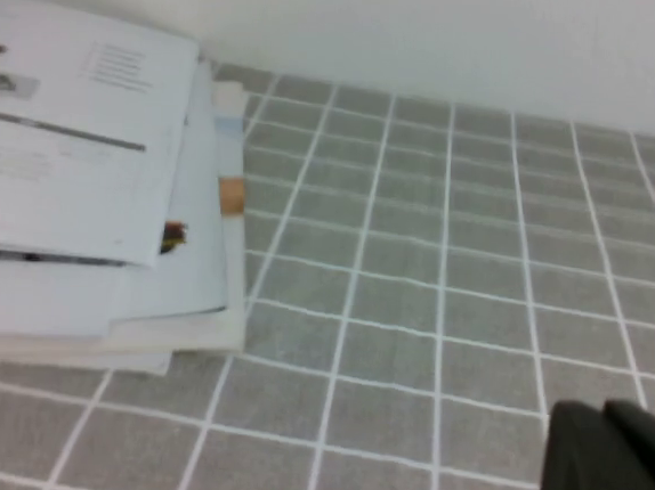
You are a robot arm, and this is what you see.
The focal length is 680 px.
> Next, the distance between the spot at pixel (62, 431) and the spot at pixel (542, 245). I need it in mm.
294 millimetres
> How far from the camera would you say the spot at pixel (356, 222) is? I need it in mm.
420 millimetres
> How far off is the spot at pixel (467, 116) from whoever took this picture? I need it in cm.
56.1 centimetres
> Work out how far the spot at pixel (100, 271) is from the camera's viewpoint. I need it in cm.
33.4 centimetres
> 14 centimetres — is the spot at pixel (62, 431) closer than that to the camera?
No
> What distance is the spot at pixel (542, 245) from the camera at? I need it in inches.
16.8 inches
